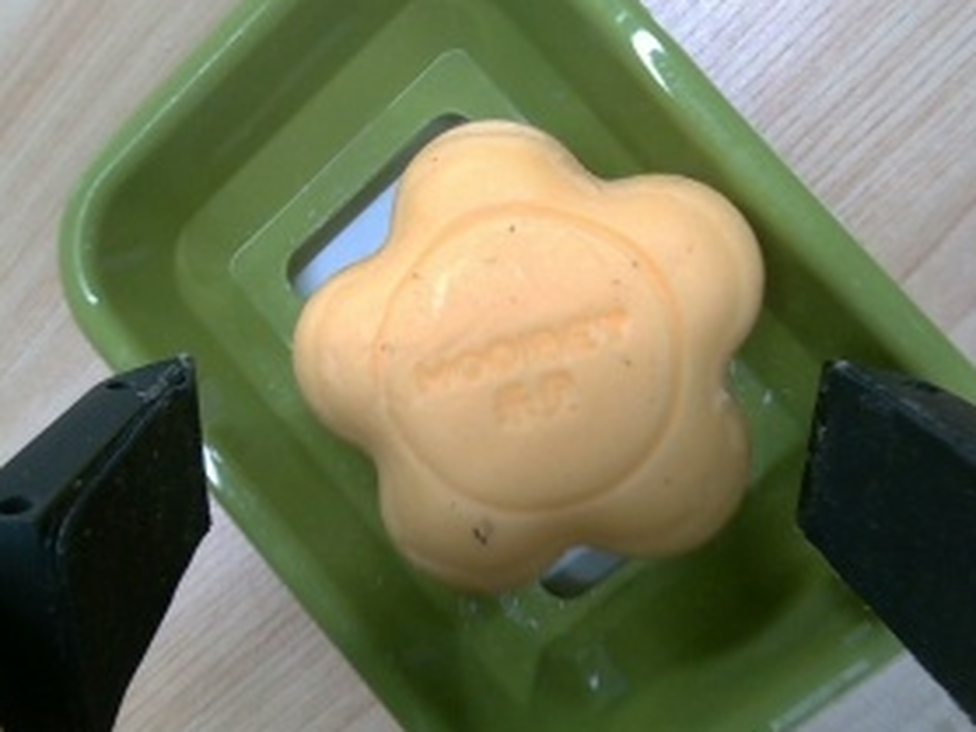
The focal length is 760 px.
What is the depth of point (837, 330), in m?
0.11
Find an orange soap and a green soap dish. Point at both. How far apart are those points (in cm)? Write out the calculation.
Orange soap: at (526, 355), depth ≈ 9.1 cm
Green soap dish: at (211, 197), depth ≈ 12.9 cm
Offset in the image plane ≈ 5.6 cm
Depth offset = 12.9 - 9.1 = 3.8 cm
Straight-line distance = √(offset in the image plane² + depth offset²) = √(5.6² + 3.8²) = 6.8 cm
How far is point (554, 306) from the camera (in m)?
0.08
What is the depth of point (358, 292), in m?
0.09
